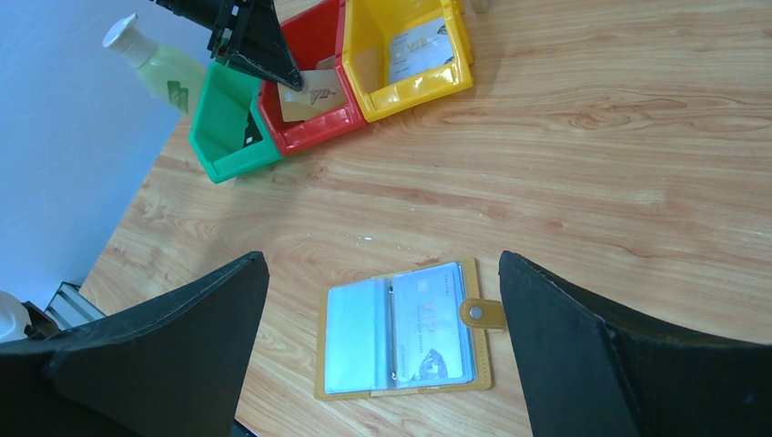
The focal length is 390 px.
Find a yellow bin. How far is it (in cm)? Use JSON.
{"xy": [379, 18], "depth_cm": 49.3}
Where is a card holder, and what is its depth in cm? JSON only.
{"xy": [355, 318], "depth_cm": 35.2}
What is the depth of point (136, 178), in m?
0.73
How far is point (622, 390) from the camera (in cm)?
7.1
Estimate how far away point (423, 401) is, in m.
0.30
